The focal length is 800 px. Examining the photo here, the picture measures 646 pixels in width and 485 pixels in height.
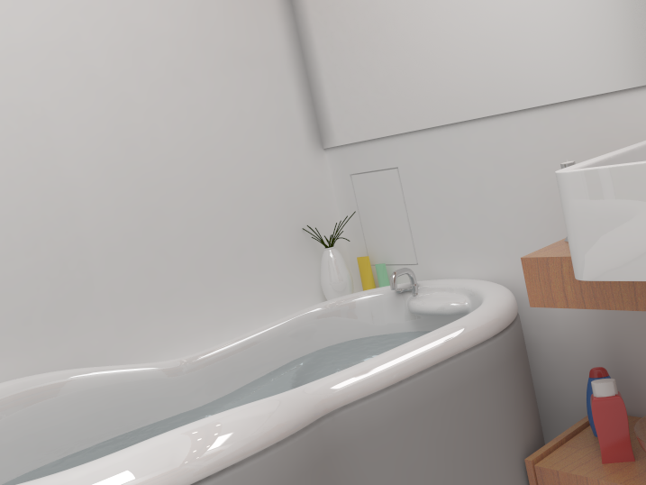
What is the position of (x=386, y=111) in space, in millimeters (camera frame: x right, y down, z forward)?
(209, -428, 2603)

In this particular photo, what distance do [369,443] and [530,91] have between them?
1052 mm

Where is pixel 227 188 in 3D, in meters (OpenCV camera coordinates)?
(-0.31, -0.18, 2.62)

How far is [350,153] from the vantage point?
280 cm

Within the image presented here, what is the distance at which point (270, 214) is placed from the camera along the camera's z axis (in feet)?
8.94

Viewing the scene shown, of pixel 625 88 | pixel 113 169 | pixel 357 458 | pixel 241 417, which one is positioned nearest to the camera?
pixel 241 417

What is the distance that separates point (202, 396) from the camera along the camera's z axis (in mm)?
2226

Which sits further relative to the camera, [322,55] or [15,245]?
[322,55]

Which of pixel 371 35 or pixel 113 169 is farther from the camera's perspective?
pixel 371 35

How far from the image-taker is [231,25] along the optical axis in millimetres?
2649

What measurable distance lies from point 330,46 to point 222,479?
5.70 feet

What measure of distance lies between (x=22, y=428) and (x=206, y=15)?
54.9 inches

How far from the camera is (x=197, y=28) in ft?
8.42

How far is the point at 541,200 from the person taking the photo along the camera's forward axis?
2.26 metres

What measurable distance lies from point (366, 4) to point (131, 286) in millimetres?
1158

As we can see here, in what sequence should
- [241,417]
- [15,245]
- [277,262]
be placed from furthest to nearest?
[277,262] > [15,245] > [241,417]

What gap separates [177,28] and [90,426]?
125 cm

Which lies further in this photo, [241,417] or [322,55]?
[322,55]

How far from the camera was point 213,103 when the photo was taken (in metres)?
2.60

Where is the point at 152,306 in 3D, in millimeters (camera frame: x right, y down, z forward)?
(-520, 194, 2434)

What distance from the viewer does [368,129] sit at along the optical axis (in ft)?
8.82

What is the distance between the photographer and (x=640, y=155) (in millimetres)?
1742

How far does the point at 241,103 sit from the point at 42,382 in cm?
112
